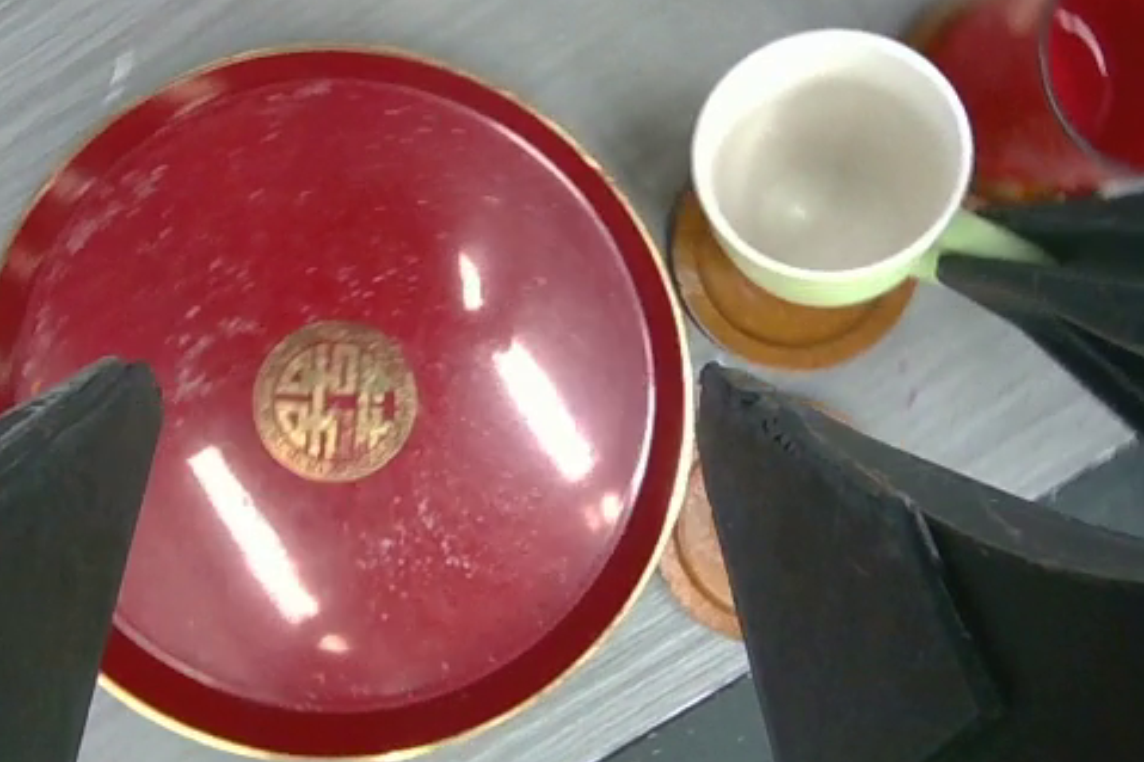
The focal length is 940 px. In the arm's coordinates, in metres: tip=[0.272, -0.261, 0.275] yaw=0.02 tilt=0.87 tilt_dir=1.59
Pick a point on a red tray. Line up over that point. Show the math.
Red tray: at (397, 304)
Spot straight below the gripper: (429, 308)
Offset right in the picture ≈ -0.014 m
Offset up in the picture ≈ 0.002 m
Picture right, in the arm's axes = (cos(yaw), sin(yaw)) = (cos(0.02), sin(0.02)) = (1.000, 0.020)
Picture up, in the arm's axes = (-sin(yaw), cos(yaw)) = (-0.020, 1.000)
Move = offset right * picture right + offset up * picture up = -0.014 * (1.000, 0.020) + 0.002 * (-0.020, 1.000) = (-0.014, 0.002) m
New position = tip + move = (0.272, -0.261) + (-0.014, 0.002) = (0.258, -0.259) m
Length of the move = sqrt((-0.014)^2 + 0.002^2) = 0.014 m
Lined up before the move (within 0.02 m)? 0.014 < 0.02, so yes
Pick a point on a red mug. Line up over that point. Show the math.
Red mug: at (1075, 63)
Spot straight below the gripper: (429, 308)
Offset right in the picture ≈ 0.280 m
Offset up in the picture ≈ 0.105 m
Picture right, in the arm's axes = (cos(yaw), sin(yaw)) = (cos(0.02), sin(0.02)) = (1.000, 0.020)
Picture up, in the arm's axes = (-sin(yaw), cos(yaw)) = (-0.020, 1.000)
Move = offset right * picture right + offset up * picture up = 0.280 * (1.000, 0.020) + 0.105 * (-0.020, 1.000) = (0.278, 0.111) m
New position = tip + move = (0.272, -0.261) + (0.278, 0.111) = (0.550, -0.150) m
Length of the move = sqrt(0.278^2 + 0.111^2) = 0.299 m
Lined up before the move (within 0.02 m)? 0.299 >= 0.02, so no
